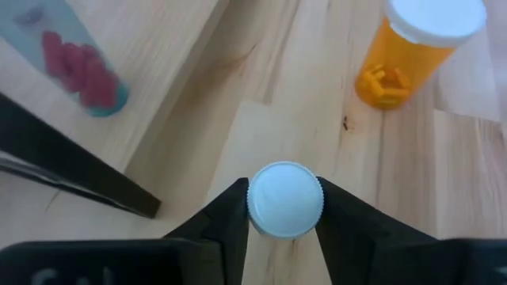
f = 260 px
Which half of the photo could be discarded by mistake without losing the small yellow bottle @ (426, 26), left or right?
Left
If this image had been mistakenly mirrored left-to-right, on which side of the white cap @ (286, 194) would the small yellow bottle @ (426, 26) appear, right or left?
Left
